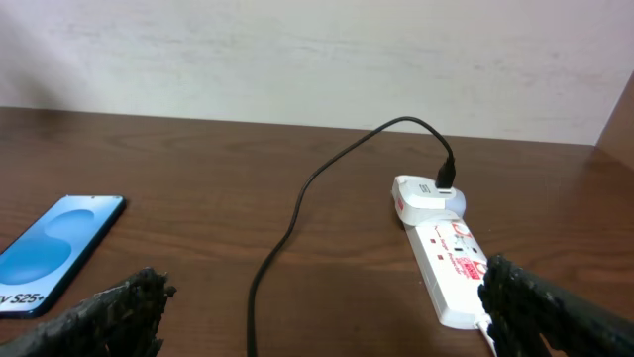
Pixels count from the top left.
Compared with the fingertips, the phone sits off to the side by 0.249 m to the left.
The forward offset of the phone from the gripper's fingertips along the tool axis is 0.163 m.
